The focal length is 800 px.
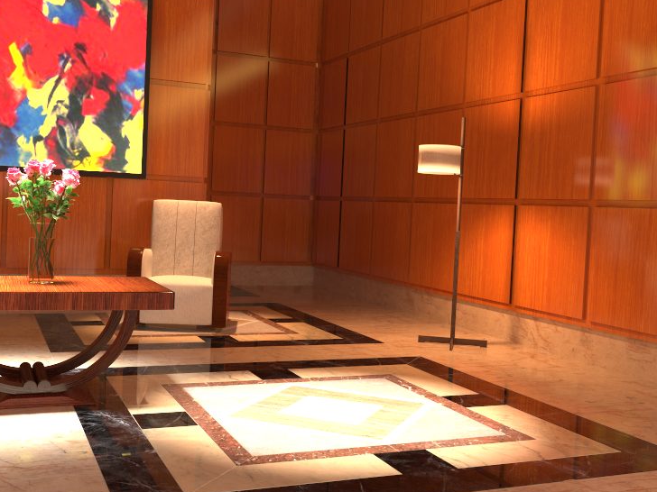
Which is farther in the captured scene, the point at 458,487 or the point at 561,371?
the point at 561,371

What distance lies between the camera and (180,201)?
6.33 m

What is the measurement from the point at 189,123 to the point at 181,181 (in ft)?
1.63

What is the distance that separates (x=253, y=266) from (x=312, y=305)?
5.93 feet

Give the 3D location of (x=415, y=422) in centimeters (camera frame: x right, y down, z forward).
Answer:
(40, 80, 366)

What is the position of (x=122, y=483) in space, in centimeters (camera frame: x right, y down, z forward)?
(-69, 80, 270)

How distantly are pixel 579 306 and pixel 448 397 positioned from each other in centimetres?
163

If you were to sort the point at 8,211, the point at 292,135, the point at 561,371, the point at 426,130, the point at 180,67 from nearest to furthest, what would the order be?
the point at 561,371
the point at 8,211
the point at 180,67
the point at 426,130
the point at 292,135

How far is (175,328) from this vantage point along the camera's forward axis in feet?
19.7

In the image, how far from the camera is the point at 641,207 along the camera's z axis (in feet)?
16.1

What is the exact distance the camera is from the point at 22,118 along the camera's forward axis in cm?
621

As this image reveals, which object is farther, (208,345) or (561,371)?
(208,345)

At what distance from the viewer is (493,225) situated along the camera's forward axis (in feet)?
20.6

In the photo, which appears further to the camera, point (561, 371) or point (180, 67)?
point (180, 67)

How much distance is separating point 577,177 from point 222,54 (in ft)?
16.5

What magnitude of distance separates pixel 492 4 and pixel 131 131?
10.1ft

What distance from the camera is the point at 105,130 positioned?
21.2ft

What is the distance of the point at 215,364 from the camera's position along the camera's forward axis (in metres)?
4.75

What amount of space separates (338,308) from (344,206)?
1.59 metres

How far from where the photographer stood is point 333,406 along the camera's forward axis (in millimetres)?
3870

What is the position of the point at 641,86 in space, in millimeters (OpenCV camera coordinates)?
(1918, -977, 4900)

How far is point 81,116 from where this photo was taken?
20.9ft

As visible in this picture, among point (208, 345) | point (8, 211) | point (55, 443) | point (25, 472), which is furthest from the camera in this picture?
point (8, 211)
